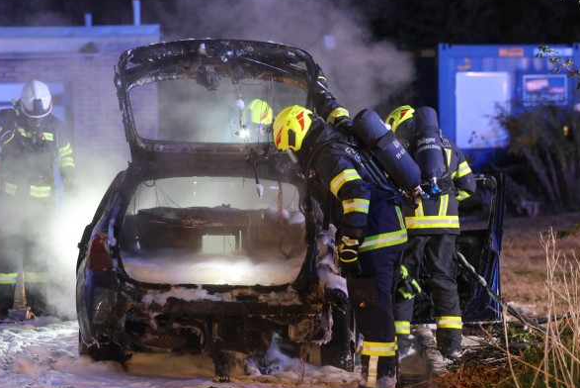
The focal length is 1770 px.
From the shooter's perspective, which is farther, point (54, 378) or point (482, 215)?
point (482, 215)

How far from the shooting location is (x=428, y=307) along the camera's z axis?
13441 mm

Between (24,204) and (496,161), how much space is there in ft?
76.3

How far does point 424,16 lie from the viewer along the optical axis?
60.4 metres

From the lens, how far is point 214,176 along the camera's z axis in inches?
528

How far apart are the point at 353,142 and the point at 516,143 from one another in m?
24.7

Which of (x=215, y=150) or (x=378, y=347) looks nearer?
(x=378, y=347)

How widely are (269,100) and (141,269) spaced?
3.29 m

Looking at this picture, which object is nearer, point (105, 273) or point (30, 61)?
point (105, 273)

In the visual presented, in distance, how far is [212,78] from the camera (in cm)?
1403

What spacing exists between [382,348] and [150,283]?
169 cm

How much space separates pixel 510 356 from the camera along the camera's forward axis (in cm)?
843

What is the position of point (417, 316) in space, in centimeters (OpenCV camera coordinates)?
(97, 92, 1343)

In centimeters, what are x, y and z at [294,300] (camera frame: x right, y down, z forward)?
(3, 68, 1129)

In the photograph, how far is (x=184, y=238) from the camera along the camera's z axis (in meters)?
14.8

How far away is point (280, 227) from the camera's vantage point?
1426 centimetres

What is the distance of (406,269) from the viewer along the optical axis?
1263 centimetres

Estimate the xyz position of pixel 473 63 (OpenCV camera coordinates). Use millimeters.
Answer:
(4057, -2869, 39159)

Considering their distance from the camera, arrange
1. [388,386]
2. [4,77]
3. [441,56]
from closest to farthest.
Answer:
[388,386], [4,77], [441,56]

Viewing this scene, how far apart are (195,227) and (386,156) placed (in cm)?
373

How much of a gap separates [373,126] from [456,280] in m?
3.11

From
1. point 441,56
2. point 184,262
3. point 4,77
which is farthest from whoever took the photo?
point 441,56

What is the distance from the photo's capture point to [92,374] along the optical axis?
1175 centimetres
